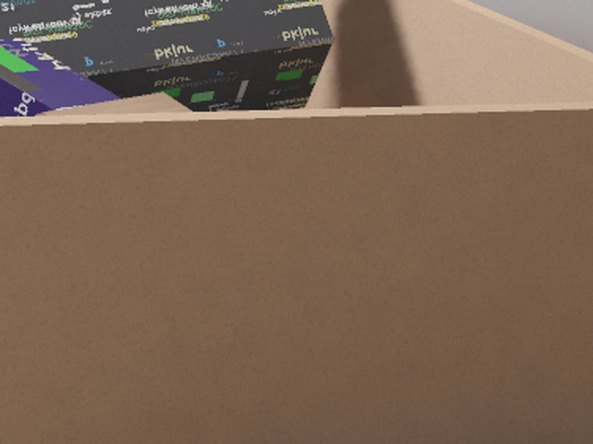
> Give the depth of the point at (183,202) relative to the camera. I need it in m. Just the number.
0.387
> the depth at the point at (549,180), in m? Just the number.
0.426
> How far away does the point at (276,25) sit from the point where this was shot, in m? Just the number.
0.613
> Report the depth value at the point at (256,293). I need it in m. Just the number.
0.404
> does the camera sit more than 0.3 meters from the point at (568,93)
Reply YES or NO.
YES
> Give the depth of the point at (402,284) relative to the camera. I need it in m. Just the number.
0.420
